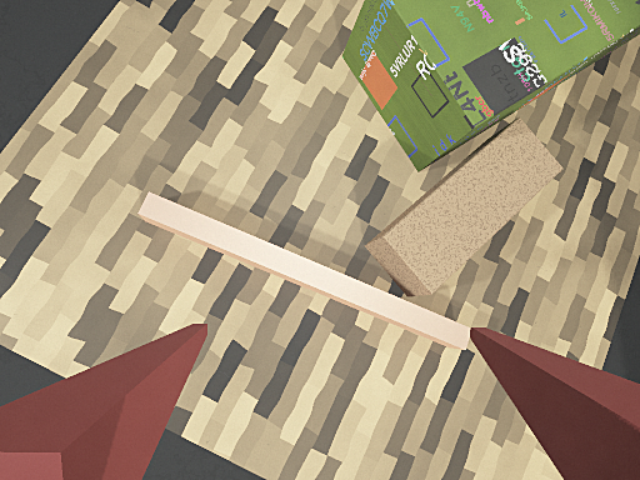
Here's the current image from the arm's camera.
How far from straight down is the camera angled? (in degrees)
14 degrees.

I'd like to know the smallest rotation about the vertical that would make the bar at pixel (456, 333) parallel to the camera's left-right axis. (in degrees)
22 degrees.

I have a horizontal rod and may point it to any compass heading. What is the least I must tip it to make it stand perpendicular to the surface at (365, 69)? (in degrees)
0 degrees.

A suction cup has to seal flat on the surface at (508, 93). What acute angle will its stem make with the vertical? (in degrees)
0 degrees.

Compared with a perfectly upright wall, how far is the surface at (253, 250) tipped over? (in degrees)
90 degrees.

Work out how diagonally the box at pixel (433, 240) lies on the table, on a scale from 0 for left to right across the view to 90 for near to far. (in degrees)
41 degrees.

